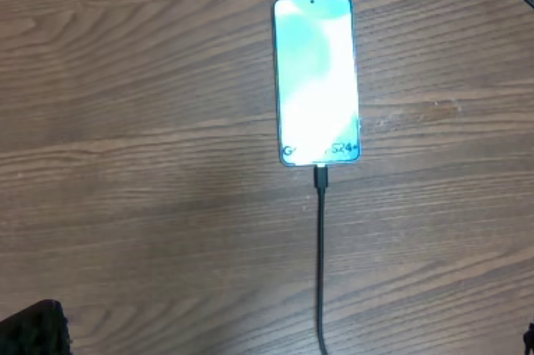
**What distance is the smartphone from the robot's fingertips? Say it as you would aloud.**
thirty-six centimetres

